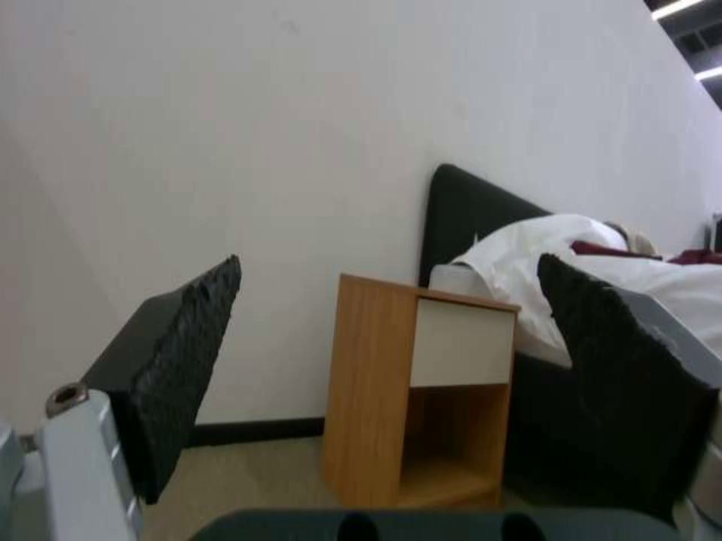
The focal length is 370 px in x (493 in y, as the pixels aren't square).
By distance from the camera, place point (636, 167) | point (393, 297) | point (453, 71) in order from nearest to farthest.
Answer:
point (393, 297), point (453, 71), point (636, 167)

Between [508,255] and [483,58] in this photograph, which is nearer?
[508,255]

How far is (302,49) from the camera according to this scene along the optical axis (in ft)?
3.851

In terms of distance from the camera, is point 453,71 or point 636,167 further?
point 636,167

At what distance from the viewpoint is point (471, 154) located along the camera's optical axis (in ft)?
5.180

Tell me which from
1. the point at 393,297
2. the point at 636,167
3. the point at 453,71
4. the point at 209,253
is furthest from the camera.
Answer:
the point at 636,167

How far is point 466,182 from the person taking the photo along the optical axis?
1500 mm

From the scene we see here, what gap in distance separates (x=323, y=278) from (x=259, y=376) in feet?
1.039

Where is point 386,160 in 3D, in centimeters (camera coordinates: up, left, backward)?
(30.6, -9.2, -136.1)

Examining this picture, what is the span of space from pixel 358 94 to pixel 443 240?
0.537 meters

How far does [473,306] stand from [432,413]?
1.154 ft

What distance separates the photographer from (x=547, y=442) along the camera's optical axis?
39.44 inches

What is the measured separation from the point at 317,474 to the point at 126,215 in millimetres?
736

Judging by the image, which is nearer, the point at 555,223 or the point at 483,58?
the point at 555,223

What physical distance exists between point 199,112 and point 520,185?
1.413 meters

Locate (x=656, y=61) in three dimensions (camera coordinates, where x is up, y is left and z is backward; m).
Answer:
(1.031, -1.931, -2.394)

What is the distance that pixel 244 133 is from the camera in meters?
1.096

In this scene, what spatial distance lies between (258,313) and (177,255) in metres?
0.265

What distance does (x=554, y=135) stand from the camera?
1861mm

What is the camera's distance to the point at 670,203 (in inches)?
103.52

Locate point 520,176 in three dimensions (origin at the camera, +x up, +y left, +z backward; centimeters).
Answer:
(33.8, -75.4, -174.6)

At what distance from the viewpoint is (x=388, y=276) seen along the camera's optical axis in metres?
1.391

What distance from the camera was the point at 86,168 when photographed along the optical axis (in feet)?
2.963
